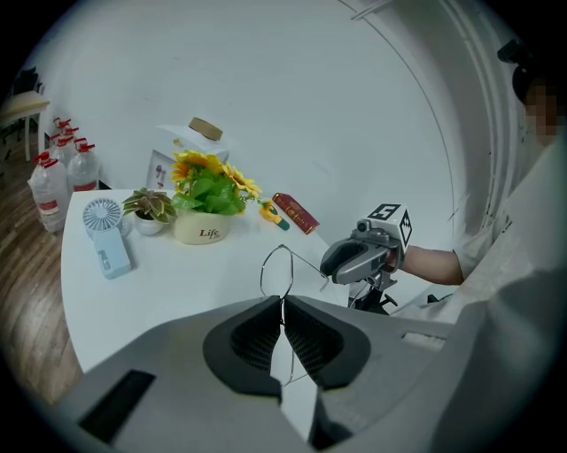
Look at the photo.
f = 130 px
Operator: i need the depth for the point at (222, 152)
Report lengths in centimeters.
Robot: 60
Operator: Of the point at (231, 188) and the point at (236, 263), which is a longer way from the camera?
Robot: point at (236, 263)
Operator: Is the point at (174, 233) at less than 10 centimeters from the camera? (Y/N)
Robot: N
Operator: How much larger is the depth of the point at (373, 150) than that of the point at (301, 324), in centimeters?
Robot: 64
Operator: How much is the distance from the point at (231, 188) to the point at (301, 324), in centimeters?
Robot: 23
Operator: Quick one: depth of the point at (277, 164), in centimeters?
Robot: 77
